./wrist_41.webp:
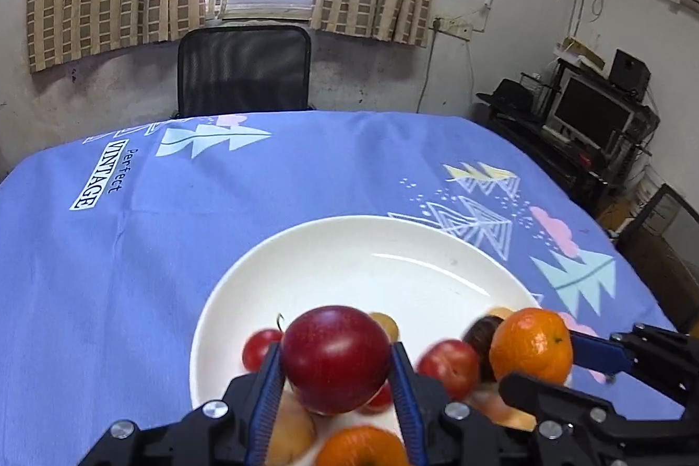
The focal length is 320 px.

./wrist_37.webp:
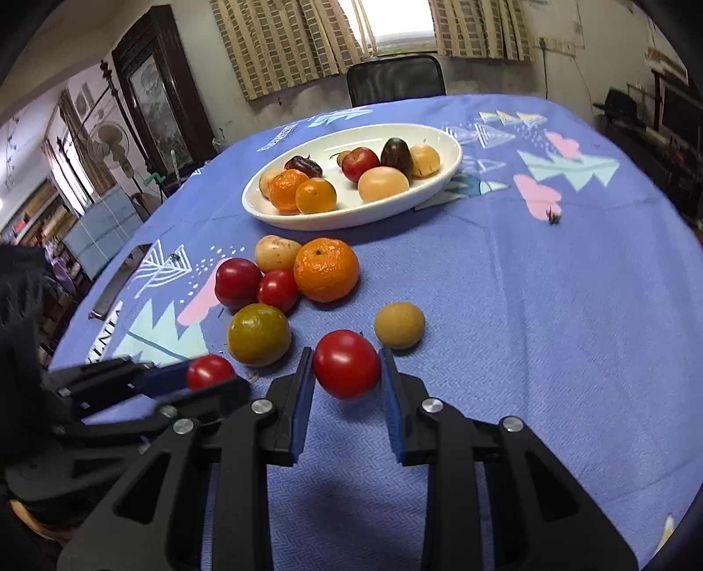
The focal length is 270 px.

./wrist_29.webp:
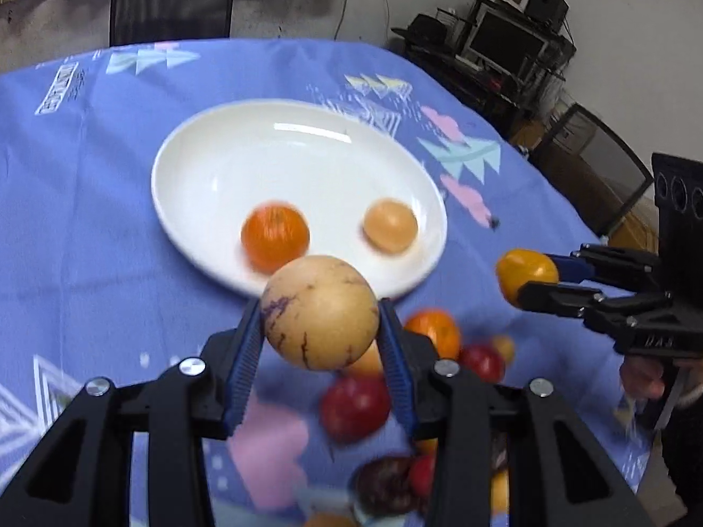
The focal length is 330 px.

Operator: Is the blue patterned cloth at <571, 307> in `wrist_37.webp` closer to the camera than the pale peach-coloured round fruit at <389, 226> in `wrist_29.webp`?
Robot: yes
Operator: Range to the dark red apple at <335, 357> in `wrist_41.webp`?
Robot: 9.7 centimetres
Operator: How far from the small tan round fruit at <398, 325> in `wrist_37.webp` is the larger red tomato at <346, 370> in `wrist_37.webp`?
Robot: 4.6 centimetres
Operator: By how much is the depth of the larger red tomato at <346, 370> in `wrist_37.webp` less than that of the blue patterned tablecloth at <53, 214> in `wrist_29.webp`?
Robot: 10.4 centimetres
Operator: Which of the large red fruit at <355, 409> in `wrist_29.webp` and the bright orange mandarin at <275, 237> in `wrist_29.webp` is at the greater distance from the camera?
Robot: the bright orange mandarin
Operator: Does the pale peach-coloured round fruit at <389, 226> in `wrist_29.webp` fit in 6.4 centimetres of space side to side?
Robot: yes
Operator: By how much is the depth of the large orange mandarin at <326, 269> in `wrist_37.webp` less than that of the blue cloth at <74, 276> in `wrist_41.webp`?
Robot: 4.0 centimetres
